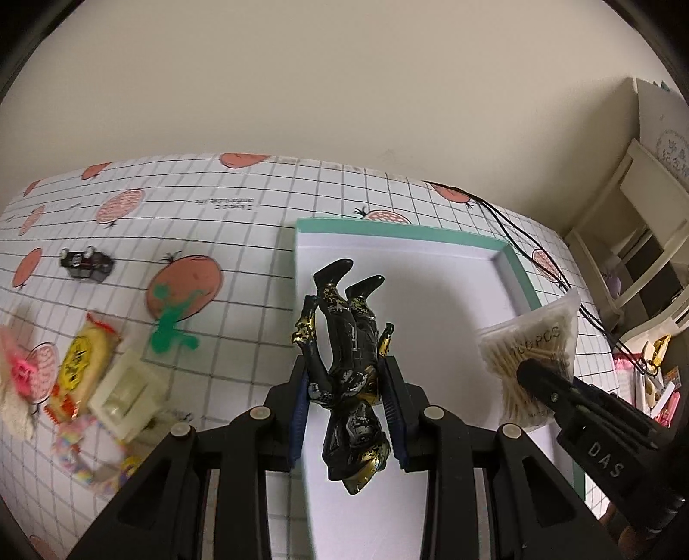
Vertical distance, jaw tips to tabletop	45 millimeters
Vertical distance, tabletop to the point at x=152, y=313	0 millimeters
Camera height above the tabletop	172 millimeters
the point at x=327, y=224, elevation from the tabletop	26 millimeters
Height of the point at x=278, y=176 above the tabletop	0 millimeters
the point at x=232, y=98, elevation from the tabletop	71 millimeters
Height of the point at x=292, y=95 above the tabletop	76 millimeters
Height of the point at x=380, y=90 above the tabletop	103 millimeters
